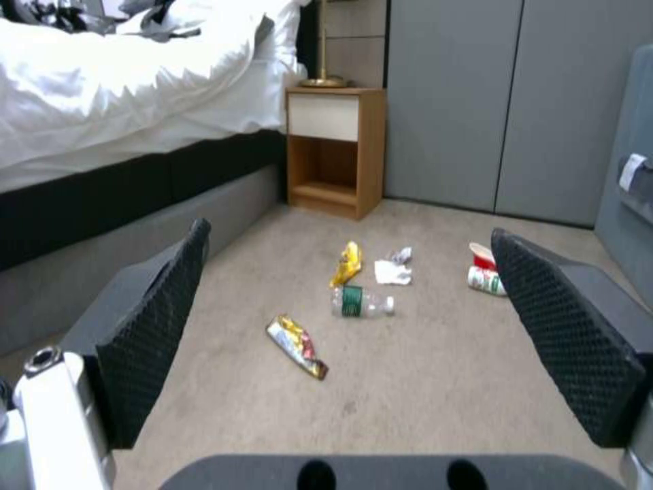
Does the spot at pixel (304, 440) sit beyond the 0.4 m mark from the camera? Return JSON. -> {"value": true}
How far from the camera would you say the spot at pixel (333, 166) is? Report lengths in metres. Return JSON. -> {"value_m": 1.74}
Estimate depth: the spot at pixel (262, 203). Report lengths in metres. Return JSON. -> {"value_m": 1.48}
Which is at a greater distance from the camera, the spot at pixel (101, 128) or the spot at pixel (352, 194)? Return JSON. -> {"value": "spot at pixel (352, 194)"}
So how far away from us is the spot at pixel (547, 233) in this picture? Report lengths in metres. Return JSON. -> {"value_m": 1.37}
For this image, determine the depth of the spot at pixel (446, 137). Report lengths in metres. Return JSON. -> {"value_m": 1.54}
